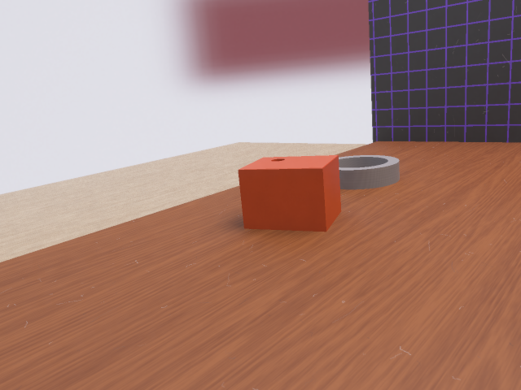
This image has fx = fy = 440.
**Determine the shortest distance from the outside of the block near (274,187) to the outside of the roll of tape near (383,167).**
9.0 centimetres

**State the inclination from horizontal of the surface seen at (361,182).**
90°

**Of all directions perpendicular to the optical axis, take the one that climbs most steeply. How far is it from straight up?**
14°

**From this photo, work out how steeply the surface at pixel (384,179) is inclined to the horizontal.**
90°

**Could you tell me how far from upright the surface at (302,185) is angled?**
0°

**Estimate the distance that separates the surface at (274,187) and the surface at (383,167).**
18.7 centimetres

